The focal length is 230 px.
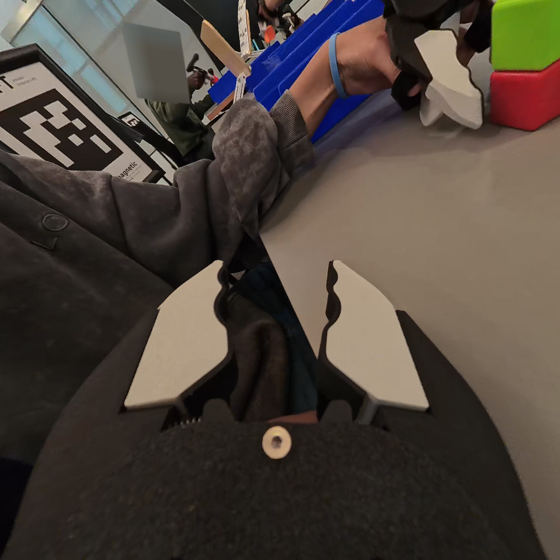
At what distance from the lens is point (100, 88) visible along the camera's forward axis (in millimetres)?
3841

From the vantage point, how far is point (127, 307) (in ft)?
0.962

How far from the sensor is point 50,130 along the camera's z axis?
0.469 m

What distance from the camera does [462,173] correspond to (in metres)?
0.198

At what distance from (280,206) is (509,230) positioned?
0.854 feet

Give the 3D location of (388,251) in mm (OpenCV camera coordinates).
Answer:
(90, -24, 196)

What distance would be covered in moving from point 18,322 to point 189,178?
251 millimetres

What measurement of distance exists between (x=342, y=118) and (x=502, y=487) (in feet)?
1.588

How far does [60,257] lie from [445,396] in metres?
0.376

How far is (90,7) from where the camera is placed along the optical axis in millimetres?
3372

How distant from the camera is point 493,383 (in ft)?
0.379

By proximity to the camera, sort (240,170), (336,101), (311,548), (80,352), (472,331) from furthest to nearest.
(336,101) → (240,170) → (80,352) → (472,331) → (311,548)

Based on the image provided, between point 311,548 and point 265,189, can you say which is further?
point 265,189

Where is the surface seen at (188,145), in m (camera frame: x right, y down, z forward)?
(-0.789, -1.168, 2.034)

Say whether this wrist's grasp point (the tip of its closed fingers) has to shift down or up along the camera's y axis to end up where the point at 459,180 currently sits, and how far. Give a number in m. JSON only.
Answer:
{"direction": "up", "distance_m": 0.074}

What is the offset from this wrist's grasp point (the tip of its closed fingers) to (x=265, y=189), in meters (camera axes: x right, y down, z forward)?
(-0.020, -0.116, 0.180)

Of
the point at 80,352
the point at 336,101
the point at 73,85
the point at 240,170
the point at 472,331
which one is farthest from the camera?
the point at 73,85

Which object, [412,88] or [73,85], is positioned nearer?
[412,88]

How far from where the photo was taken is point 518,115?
18.4 centimetres

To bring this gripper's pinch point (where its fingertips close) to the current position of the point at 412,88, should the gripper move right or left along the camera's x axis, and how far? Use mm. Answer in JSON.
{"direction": "right", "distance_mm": 137}

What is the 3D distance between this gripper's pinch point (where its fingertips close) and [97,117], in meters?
0.685

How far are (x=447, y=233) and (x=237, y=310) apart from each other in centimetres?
32.2

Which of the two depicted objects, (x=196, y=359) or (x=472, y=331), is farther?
(x=472, y=331)

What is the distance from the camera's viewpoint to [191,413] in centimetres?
6.5

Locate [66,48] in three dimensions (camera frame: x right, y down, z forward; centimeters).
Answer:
(-318.9, -346.0, 351.2)

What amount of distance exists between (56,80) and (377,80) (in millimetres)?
650

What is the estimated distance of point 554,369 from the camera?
10.7 cm
